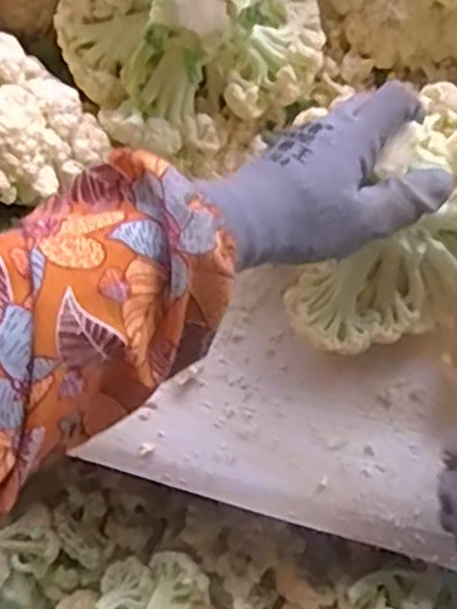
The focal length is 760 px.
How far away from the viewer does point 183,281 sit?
0.360 metres

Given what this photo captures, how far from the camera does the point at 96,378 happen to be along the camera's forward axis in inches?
14.13

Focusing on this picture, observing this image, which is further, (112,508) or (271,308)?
(112,508)

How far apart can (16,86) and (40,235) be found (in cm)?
20.6

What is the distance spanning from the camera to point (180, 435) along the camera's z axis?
52.5cm

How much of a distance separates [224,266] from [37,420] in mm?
111

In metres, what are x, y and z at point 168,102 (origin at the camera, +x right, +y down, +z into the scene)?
(-0.043, -0.147, 0.576)

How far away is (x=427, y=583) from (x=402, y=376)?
0.470 feet

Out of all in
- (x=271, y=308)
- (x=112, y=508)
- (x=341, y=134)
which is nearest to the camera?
(x=341, y=134)

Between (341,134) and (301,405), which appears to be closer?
(341,134)

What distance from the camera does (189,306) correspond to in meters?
0.381

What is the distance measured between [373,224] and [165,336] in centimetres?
13.3

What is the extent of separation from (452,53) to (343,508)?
1.229 feet

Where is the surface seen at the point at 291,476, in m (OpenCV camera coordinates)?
(0.042, 0.115, 0.500)

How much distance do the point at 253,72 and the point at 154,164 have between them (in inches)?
8.92

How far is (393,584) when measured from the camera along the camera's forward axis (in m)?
0.514

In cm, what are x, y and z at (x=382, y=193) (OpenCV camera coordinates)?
(8.4, -6.0, 41.5)

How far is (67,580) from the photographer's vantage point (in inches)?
24.01

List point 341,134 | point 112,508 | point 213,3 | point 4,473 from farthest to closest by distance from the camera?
point 112,508 → point 213,3 → point 341,134 → point 4,473

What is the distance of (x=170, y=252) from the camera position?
0.357m

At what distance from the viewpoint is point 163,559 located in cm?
56.0

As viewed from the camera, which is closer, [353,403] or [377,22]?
[353,403]

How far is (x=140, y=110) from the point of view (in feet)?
1.860
